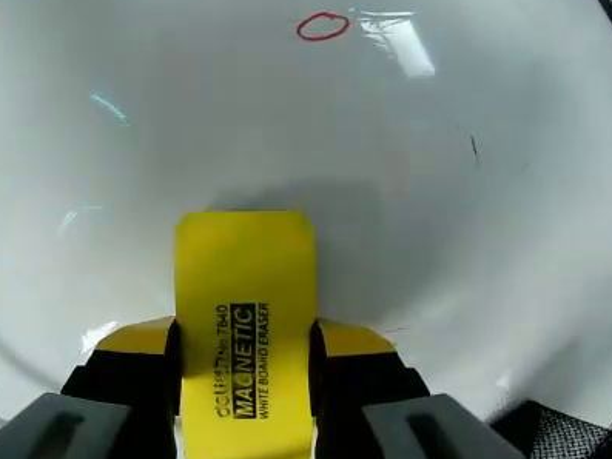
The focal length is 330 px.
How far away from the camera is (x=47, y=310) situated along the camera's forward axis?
0.385ft

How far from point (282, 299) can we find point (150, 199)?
0.248ft

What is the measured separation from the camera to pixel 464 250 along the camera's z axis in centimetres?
15.3

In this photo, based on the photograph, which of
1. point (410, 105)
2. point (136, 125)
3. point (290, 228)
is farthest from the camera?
point (410, 105)

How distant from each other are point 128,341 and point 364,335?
0.226 feet

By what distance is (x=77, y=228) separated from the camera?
12.4cm

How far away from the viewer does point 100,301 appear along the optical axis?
0.404ft

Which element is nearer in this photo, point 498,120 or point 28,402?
point 28,402

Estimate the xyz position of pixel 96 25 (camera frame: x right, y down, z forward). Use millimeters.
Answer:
(-118, -117, 131)

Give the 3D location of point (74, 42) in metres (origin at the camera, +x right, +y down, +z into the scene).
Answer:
(-0.130, -0.106, 0.128)

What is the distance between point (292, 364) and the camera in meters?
0.099

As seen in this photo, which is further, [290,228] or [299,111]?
[299,111]

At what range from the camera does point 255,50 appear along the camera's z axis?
0.473 feet

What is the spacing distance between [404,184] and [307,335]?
8.6cm

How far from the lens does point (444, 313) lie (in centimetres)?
14.8

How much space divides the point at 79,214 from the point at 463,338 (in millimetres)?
199

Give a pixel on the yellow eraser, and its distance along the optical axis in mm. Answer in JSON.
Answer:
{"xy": [242, 313], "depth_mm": 99}

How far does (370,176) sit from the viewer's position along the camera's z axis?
0.484 feet
